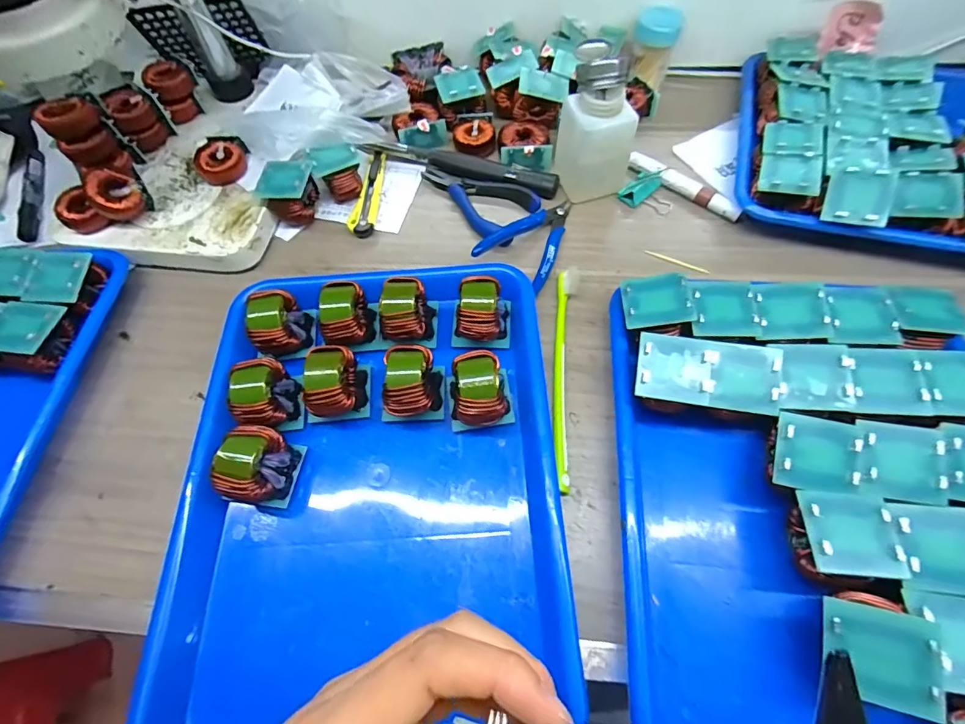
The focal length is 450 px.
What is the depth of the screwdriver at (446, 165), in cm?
45.6
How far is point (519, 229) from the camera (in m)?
0.397
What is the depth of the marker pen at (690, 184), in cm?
43.3
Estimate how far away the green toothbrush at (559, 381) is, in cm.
35.5
